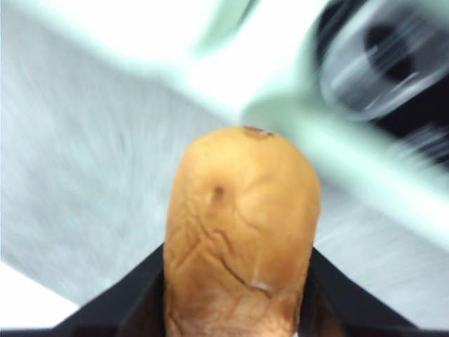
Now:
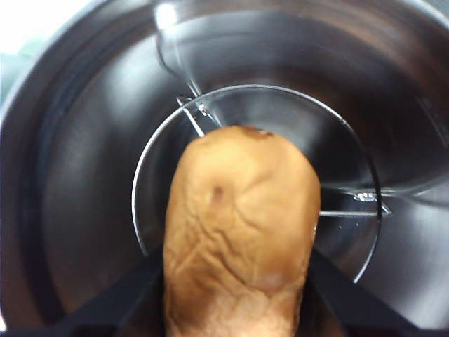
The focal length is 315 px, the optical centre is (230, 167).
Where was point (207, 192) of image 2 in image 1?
moved
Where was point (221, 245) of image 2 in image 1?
moved
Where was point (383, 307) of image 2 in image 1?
on the gripper
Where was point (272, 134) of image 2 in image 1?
moved
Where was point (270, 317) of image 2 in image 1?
moved
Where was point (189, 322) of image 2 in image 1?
moved
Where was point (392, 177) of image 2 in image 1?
out of view
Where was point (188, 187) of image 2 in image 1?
moved
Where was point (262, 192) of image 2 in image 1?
moved
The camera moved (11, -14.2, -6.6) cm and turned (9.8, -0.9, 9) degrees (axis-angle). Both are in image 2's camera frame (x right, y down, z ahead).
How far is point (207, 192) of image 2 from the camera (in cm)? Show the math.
Match in image 1: it moved, so can't triangulate
Depth by eye ≈ 8.4 cm
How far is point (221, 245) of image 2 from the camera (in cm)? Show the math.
Match in image 1: it moved, so can't triangulate
Depth by eye ≈ 8.0 cm
